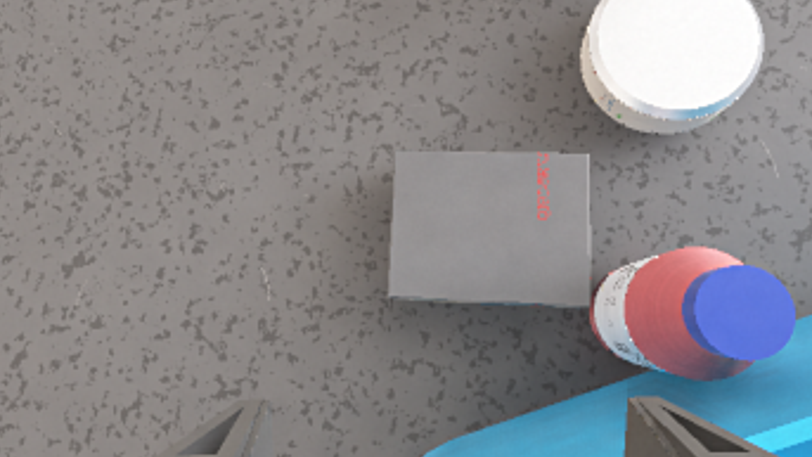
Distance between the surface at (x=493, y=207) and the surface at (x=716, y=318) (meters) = 0.130
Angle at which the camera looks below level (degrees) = 80
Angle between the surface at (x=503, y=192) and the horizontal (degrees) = 0
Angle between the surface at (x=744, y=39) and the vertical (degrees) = 89
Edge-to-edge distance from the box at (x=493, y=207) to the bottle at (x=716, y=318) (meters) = 0.005
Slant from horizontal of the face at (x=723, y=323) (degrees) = 0
